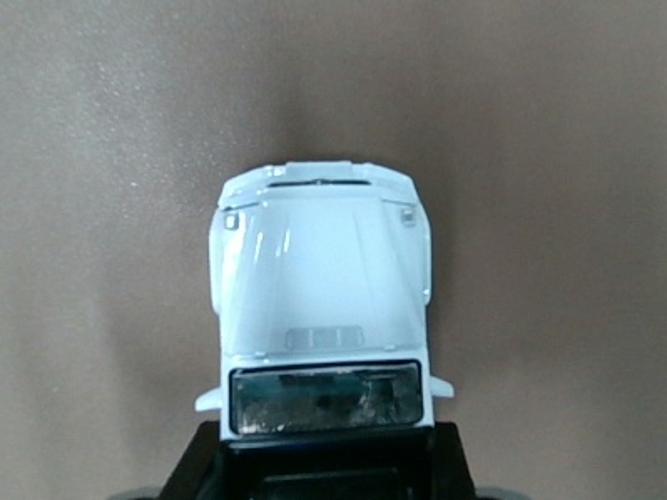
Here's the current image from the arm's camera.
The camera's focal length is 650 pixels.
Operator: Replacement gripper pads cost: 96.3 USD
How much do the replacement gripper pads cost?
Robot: The replacement gripper pads cost 96.3 USD.
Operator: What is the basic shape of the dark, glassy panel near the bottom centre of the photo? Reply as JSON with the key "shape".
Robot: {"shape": "rectangle"}
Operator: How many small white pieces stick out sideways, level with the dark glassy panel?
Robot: Two
Operator: Let me check the distance from the surface at (584, 315) to the jeep at (323, 303). In millimeters, please. No need to be exact.
Robot: 83
Operator: Where along the depth axis is the surface at (651, 271), counting from the camera in millimeters? No need to be exact.
Robot: 176
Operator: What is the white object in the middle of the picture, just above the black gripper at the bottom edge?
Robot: A toy car
